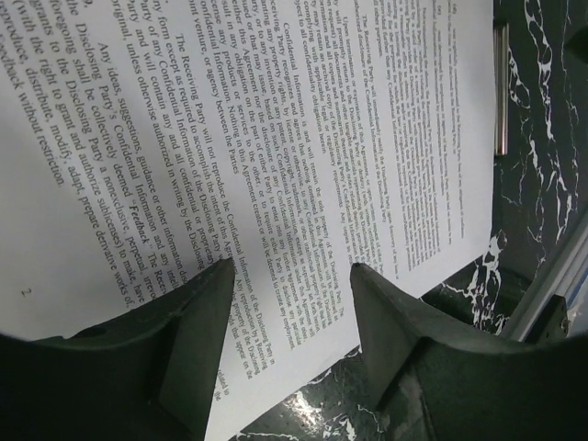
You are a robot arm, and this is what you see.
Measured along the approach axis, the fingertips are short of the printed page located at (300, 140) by 2in.
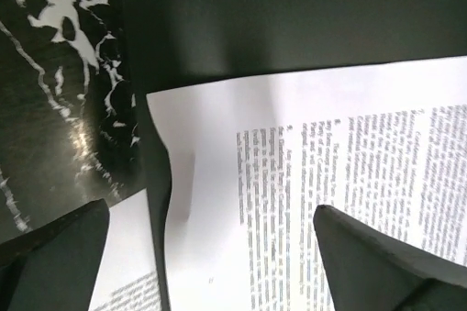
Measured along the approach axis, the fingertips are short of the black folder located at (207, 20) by 3in.
